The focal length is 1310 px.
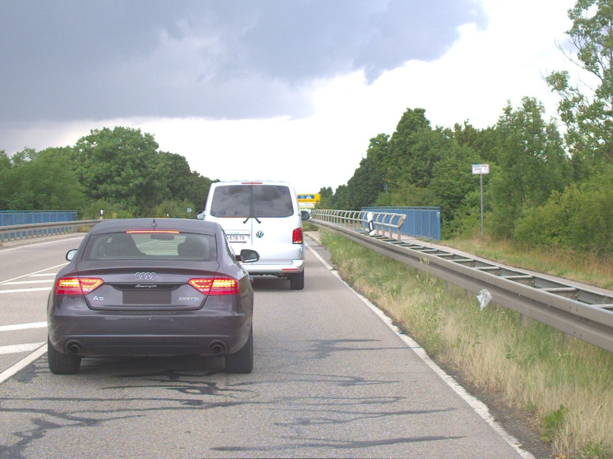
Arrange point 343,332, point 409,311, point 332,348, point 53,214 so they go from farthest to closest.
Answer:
point 53,214 > point 409,311 > point 343,332 > point 332,348

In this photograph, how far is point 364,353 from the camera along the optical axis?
13.6m

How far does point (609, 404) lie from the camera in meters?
8.74

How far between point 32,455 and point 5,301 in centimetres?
1301

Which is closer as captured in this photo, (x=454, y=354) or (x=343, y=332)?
(x=454, y=354)

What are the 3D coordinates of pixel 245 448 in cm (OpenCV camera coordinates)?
(-38, 137, 828)

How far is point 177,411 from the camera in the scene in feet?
32.2

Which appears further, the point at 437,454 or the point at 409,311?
the point at 409,311

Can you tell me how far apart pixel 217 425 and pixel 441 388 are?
8.27 ft

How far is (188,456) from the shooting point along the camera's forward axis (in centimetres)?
793

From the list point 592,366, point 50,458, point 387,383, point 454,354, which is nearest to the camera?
point 50,458

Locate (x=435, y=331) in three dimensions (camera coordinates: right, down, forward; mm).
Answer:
(1274, 1005, 12962)

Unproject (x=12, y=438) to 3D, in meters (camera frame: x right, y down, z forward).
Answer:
(-1.92, 1.36, 8.53)

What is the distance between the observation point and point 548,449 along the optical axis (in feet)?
27.0

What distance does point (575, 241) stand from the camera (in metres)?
36.0

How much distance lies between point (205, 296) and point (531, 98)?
32.5 metres

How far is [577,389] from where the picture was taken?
940 cm

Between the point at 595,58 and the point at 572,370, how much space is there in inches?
674

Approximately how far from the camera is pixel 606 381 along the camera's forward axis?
9.34 meters

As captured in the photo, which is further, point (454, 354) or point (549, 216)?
point (549, 216)

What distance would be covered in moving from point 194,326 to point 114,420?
164 cm

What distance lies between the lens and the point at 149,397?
1043 centimetres

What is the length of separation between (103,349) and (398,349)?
4123 millimetres
